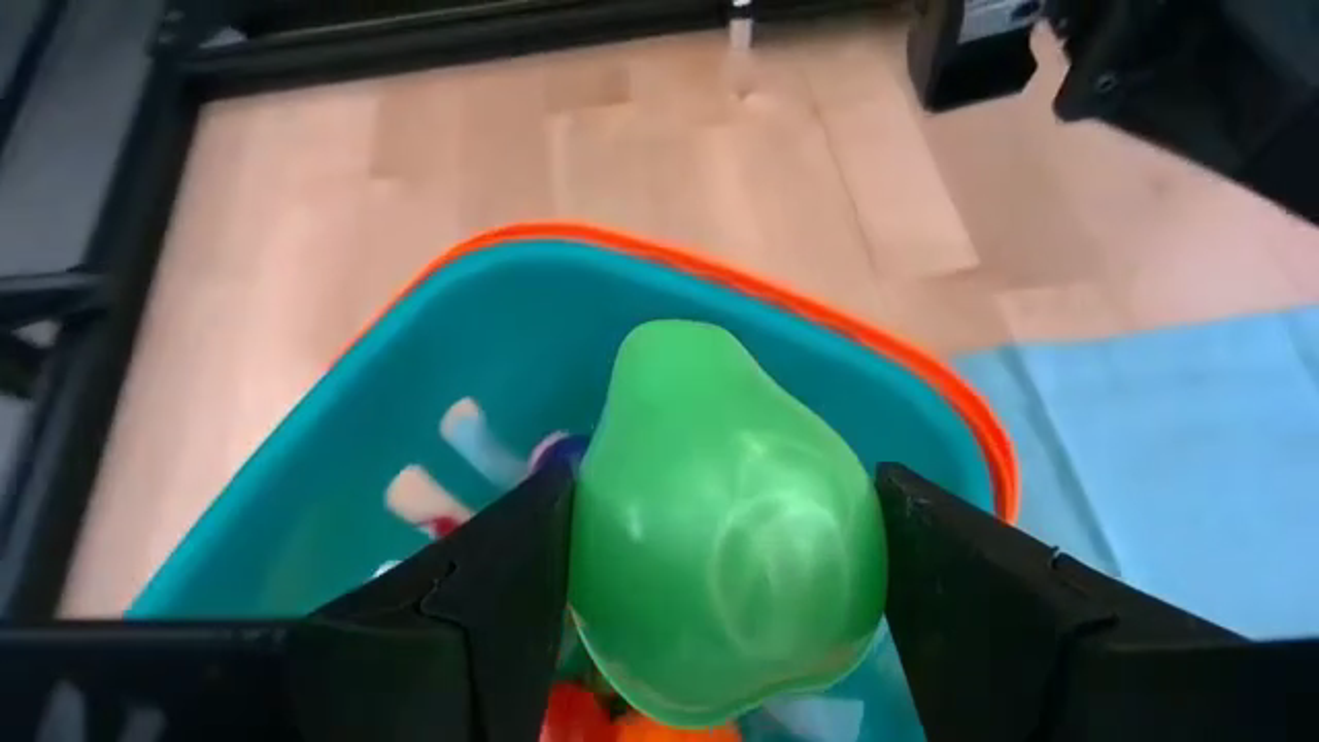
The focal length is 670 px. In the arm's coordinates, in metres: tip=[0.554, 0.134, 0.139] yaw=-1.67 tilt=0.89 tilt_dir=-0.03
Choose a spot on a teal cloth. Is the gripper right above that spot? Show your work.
Teal cloth: pixel (1161, 421)
Spot straight below the gripper: (727, 495)
Offset right in the picture ≈ 0.166 m
Offset up in the picture ≈ 0.075 m
Picture right, in the arm's axes = (cos(yaw), sin(yaw)) = (cos(-1.67), sin(-1.67)) = (-0.099, -0.995)
Picture up, in the arm's axes = (-sin(yaw), cos(yaw)) = (0.995, -0.099)
Move = offset right × picture right + offset up × picture up = 0.166 × (-0.099, -0.995) + 0.075 × (0.995, -0.099) = (0.058, -0.173) m
New position = tip + move = (0.554, 0.134) + (0.058, -0.173) = (0.612, -0.039) m
Distance to move = √(0.058² + (-0.173)²) = 0.182 m
Lined up (within 0.02 m)? 0.182 ≥ 0.02, so no
